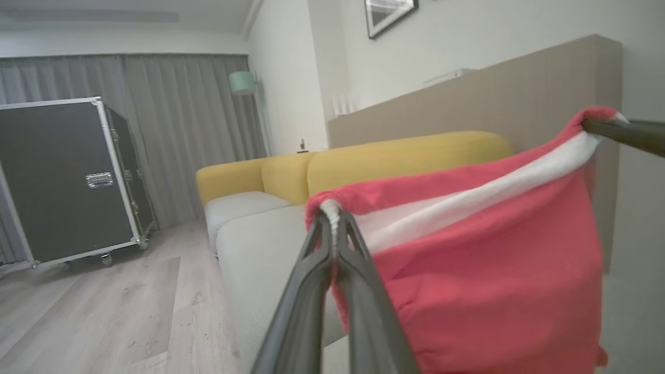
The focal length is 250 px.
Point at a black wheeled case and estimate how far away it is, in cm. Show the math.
Position in the image: (67, 177)
Edge pixels: (69, 99), (79, 258)
Size in pixels = √((79 - 69)² + (258 - 99)²) = 159 px
Actual size ≈ 116.5 cm
Distance from the camera = focal length × actual size / size in pixels = 250 × 116.5 / 159 = 183.2 cm
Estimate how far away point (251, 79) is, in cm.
287.6
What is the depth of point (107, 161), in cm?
186.6
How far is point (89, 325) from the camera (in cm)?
118.2
